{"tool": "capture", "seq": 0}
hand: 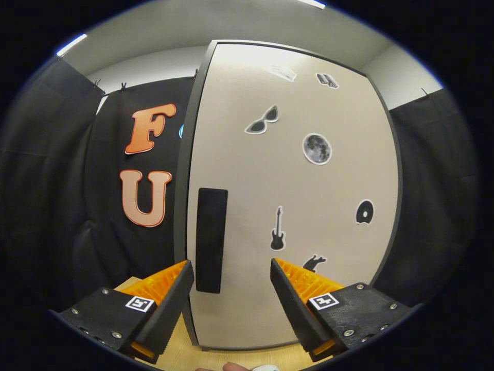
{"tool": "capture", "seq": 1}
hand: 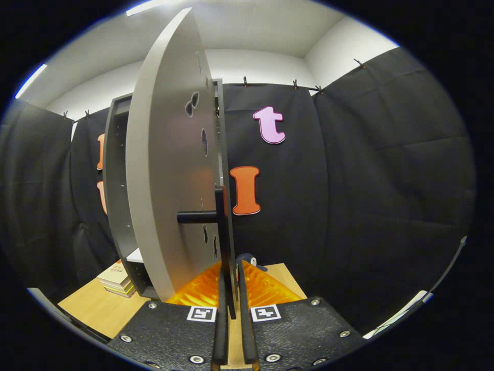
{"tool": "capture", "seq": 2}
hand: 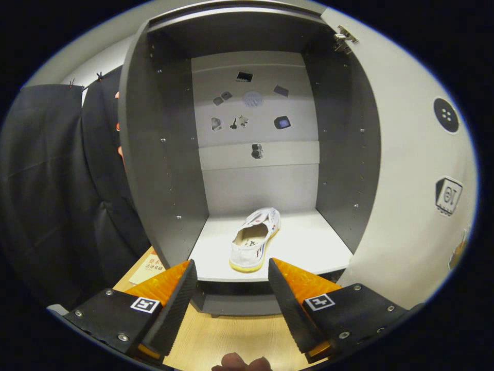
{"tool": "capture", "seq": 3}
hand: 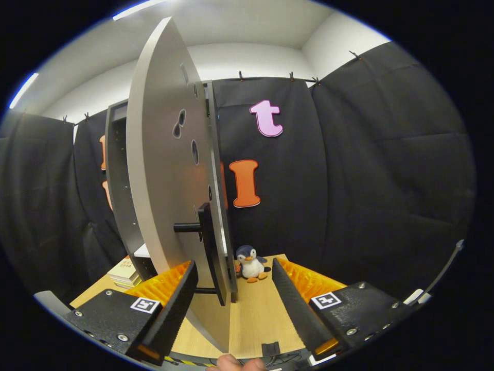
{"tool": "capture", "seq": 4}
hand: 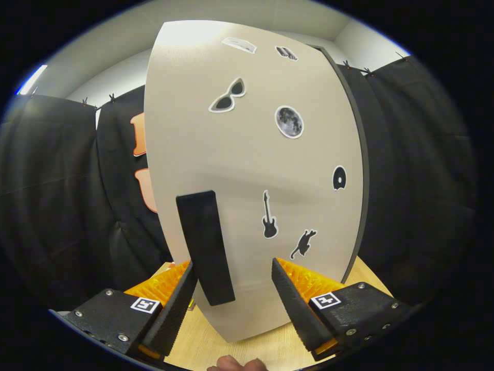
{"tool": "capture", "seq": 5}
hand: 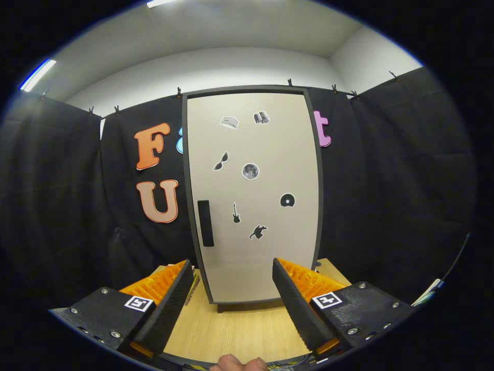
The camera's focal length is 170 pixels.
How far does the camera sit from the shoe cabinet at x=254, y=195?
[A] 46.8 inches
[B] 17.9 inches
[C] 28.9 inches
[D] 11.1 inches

[B]

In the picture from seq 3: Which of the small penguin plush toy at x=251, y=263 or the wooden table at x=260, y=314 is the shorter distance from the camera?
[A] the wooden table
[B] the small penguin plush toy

[A]

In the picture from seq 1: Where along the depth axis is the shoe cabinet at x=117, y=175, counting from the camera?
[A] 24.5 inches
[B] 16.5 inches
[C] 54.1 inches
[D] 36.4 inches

[B]

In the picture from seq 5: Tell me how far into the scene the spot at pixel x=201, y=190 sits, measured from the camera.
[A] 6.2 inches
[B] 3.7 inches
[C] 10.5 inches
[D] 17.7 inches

[D]

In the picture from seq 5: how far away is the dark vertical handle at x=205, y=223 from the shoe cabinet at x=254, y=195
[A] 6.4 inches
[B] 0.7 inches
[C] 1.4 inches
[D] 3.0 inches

[A]

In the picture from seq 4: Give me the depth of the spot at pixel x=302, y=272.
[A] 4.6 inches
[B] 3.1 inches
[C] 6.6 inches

[A]

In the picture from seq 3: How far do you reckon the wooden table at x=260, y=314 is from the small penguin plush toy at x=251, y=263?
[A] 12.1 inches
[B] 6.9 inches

[A]

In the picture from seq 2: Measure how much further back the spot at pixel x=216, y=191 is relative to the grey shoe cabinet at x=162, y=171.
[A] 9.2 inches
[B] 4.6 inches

[A]

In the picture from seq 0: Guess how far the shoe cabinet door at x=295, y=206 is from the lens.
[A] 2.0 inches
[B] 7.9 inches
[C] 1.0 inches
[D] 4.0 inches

[B]

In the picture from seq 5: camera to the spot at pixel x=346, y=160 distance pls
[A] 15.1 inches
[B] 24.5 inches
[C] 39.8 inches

[C]

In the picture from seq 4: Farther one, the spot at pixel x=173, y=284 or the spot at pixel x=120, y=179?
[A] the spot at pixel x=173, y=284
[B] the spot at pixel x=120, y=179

[B]

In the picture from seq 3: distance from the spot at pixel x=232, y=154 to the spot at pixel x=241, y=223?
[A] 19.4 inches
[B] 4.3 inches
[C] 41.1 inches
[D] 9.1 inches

[A]

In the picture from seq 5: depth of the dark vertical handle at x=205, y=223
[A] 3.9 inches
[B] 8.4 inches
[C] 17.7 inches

[C]

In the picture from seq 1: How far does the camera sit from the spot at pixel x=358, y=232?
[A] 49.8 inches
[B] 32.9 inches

[B]

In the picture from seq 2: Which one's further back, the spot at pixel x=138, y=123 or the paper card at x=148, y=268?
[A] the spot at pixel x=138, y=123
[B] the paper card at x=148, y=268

[B]

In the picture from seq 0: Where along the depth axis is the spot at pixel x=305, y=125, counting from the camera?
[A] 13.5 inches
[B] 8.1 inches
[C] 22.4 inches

[B]

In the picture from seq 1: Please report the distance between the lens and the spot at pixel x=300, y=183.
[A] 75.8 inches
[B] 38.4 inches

[B]

